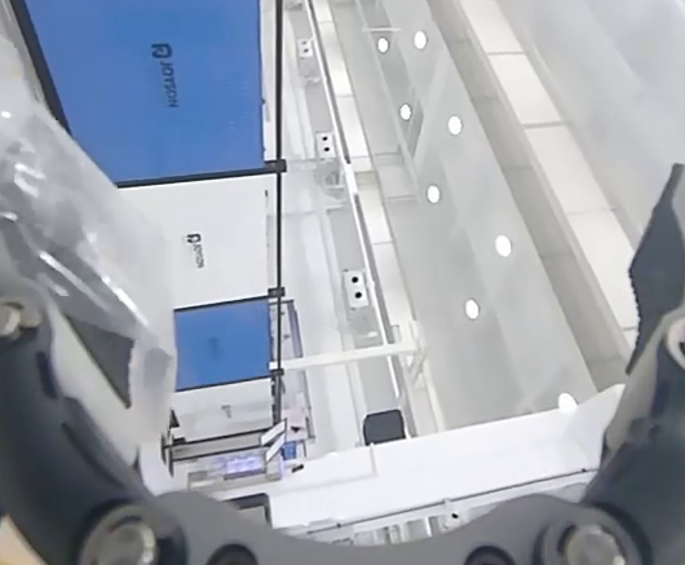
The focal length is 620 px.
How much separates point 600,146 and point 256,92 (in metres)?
8.453

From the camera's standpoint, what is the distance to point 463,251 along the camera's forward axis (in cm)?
1118.3

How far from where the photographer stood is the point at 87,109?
2830 mm

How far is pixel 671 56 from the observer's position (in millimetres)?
8741

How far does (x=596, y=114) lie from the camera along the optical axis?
985.9cm

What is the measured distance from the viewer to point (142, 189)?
337.6cm

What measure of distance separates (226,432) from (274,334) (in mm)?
2137

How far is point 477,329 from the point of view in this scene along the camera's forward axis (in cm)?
1062.5

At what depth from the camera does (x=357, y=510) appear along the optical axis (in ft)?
26.840

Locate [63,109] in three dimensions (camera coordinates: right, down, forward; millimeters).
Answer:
(-1307, -794, 2804)

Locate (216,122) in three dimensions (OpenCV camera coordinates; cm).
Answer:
(-63.5, -79.8, 305.3)

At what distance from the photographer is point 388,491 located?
27.142ft

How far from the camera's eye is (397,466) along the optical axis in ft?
27.624

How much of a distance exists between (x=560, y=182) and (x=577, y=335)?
2351 millimetres

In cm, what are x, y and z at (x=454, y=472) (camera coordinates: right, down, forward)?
(141.2, 234.5, 839.1)

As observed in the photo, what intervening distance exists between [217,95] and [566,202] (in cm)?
783.4
